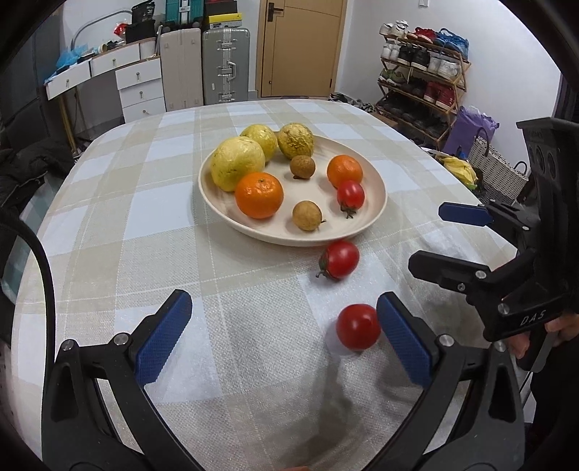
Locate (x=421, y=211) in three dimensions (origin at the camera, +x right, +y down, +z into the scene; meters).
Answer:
(0.190, -0.022, 0.264)

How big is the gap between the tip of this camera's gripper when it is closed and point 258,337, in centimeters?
4.8

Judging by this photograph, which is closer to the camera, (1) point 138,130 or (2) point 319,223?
(2) point 319,223

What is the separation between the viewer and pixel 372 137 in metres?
0.413

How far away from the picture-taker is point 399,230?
0.232 meters

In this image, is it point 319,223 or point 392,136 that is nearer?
point 319,223

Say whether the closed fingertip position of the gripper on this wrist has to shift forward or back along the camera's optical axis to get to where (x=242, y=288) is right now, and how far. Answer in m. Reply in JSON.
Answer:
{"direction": "forward", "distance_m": 0.037}

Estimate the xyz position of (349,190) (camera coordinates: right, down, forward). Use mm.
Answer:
(68, -39, 223)

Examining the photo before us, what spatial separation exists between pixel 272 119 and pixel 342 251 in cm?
34.4

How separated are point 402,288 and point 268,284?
0.123m

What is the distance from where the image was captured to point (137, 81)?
1.138 m

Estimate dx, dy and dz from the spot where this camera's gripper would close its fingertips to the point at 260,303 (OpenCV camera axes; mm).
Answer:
(-17, 23, 31)

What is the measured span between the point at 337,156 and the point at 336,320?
0.604 ft

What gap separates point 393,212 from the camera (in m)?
0.253

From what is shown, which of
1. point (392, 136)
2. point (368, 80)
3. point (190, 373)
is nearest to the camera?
point (190, 373)

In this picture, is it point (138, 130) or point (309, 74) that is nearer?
point (138, 130)

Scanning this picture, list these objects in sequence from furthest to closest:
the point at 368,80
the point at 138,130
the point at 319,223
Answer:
the point at 368,80
the point at 138,130
the point at 319,223

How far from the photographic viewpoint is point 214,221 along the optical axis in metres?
0.213

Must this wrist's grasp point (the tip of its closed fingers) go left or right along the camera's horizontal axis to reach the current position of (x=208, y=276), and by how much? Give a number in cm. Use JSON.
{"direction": "left", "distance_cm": 6.1}

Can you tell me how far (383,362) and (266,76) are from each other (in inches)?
106.02

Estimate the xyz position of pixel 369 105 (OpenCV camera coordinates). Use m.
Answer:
(0.895, -1.272, 1.960)

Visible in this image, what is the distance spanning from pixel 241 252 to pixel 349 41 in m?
3.075

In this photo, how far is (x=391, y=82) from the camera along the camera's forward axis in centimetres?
143.1

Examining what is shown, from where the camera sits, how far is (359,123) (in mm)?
462

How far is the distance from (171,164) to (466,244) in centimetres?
42.7

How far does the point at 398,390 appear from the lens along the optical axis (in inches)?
4.58

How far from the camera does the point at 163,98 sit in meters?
1.355
